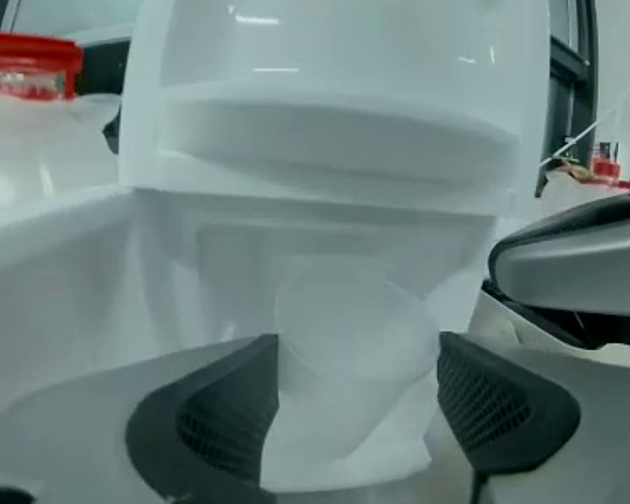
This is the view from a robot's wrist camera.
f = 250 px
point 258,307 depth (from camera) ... 22 centimeters
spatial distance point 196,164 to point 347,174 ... 8 centimeters
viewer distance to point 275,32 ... 13 centimeters
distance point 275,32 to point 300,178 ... 10 centimeters
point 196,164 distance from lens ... 13 centimeters
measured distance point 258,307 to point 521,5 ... 34 centimeters
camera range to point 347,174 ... 13 centimeters
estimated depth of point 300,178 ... 13 centimeters
